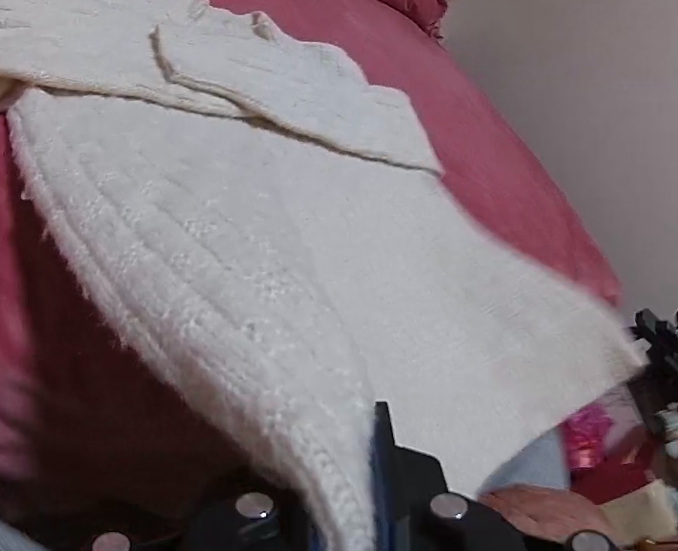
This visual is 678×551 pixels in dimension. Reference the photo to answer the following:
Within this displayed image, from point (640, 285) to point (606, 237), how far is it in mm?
257

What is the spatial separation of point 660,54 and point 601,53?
0.300 meters

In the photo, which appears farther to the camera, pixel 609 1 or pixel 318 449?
pixel 609 1

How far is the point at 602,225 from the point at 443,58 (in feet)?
3.316

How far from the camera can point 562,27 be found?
6.207 ft

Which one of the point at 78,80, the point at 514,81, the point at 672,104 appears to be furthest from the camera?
the point at 514,81

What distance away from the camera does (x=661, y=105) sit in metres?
1.560

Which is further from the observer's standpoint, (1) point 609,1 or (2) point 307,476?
(1) point 609,1

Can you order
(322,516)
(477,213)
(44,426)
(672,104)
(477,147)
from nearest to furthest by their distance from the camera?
(322,516) → (44,426) → (477,213) → (477,147) → (672,104)

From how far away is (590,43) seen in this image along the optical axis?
179.3 cm

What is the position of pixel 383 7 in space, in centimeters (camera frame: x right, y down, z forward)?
(14.4, -88.5, 133.8)

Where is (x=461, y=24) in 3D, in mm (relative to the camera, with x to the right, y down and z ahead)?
(708, -1487, 2368)

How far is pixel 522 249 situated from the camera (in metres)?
0.702

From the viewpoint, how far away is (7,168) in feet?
0.620

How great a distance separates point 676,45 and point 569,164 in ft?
2.712

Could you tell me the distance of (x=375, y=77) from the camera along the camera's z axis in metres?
0.713

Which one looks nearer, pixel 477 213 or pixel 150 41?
pixel 150 41

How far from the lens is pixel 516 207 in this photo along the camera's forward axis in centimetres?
82.8

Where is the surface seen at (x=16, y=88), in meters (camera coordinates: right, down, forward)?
(-0.184, -0.111, 0.201)

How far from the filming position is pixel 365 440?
0.349 feet

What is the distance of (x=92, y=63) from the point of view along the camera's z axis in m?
0.243

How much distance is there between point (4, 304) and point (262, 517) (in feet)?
0.507

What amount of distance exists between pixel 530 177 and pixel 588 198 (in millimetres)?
933
